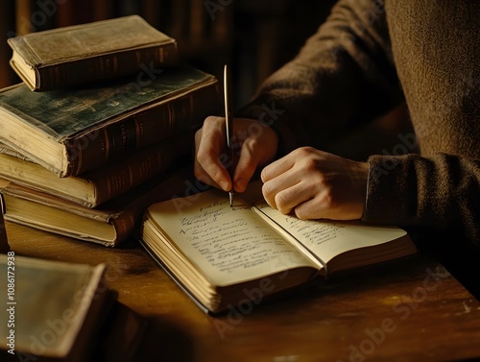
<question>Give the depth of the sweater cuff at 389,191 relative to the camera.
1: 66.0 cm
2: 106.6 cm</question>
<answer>2</answer>
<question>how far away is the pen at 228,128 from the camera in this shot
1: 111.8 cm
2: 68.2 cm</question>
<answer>1</answer>
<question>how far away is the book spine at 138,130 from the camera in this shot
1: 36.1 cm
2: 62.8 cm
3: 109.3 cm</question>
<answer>3</answer>
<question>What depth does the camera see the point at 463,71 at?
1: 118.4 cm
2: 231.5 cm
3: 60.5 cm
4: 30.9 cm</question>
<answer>1</answer>
